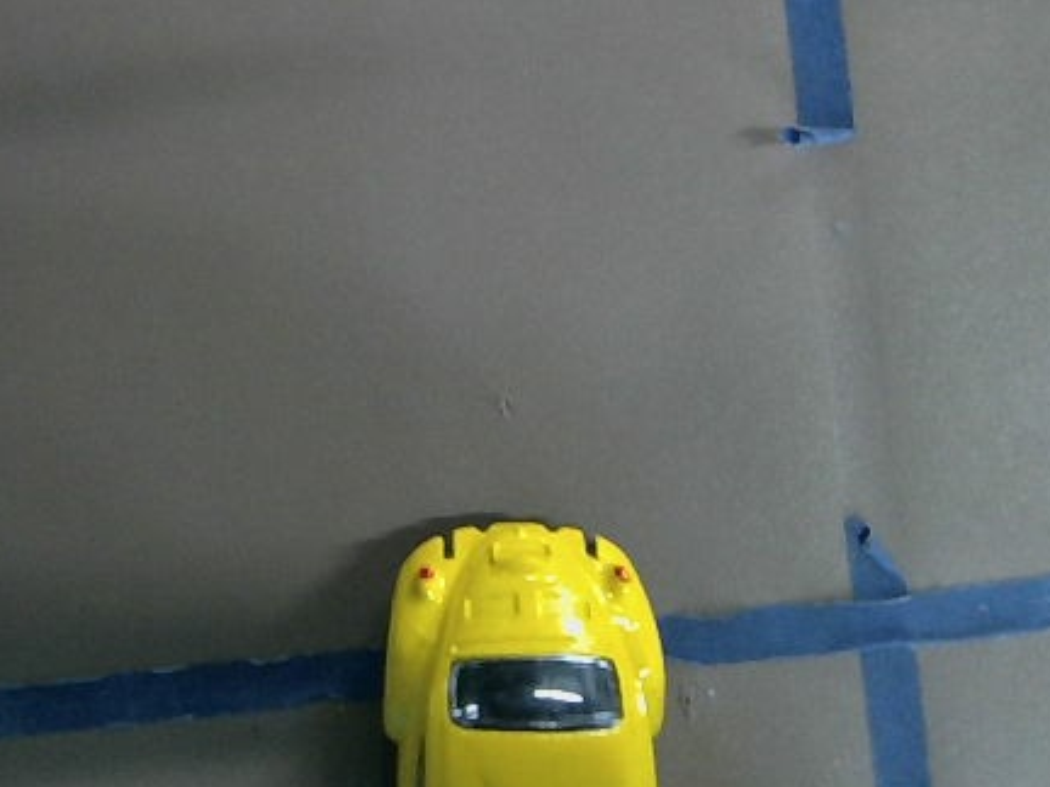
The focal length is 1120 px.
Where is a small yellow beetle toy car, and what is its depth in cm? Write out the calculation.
Location: (528, 654)
Opposite edges: (385, 697), (664, 697)
Size in pixels = 664 − 385 = 279 px
Actual size ≈ 4.6 cm
Depth = focal length × actual size ÷ size in pixels = 1120 × 4.6 ÷ 279 = 18.5 cm
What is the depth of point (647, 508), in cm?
20.6
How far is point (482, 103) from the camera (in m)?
0.208
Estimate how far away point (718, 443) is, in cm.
20.6
